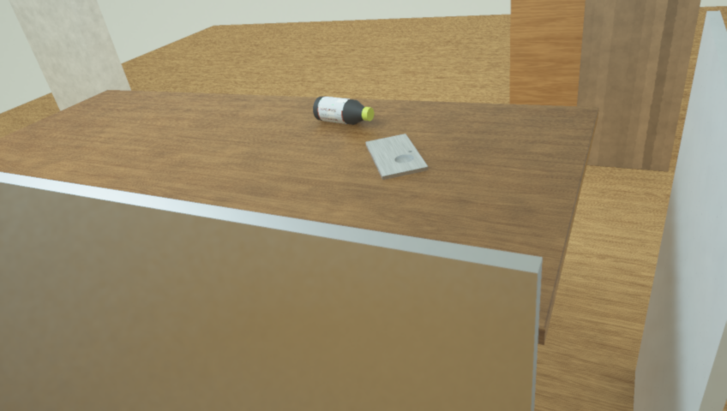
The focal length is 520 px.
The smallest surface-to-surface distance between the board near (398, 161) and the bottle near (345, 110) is 8.8 cm.
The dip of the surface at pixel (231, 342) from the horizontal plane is 90°.
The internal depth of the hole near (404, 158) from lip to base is 0.6 cm.
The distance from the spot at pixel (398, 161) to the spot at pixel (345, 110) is 23.4 cm.
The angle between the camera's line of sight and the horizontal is 31°.
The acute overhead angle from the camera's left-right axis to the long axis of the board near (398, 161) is 79°.
